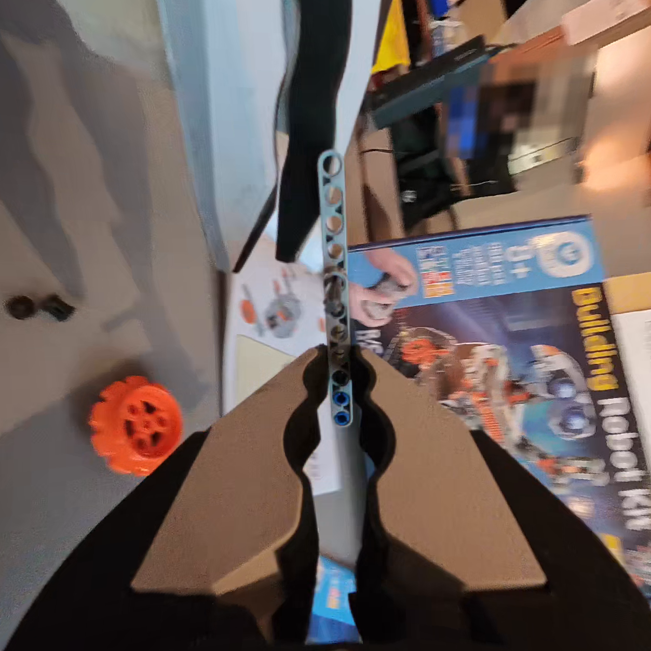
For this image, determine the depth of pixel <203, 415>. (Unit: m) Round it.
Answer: Its depth is about 0.21 m.
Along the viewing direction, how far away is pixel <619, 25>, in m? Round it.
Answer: That's 2.97 m.
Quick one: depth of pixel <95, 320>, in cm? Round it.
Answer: Its depth is about 18 cm.
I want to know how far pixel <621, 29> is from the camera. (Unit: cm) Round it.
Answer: I'd say 300 cm.
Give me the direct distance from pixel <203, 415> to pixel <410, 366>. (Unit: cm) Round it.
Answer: About 19 cm apart.
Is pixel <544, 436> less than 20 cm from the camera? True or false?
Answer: False.
